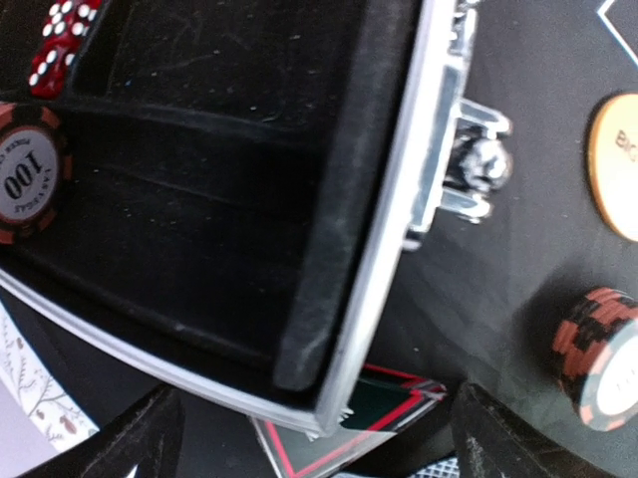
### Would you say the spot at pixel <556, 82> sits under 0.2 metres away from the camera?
yes

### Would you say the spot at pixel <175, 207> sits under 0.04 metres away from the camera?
no

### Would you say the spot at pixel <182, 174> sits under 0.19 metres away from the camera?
yes

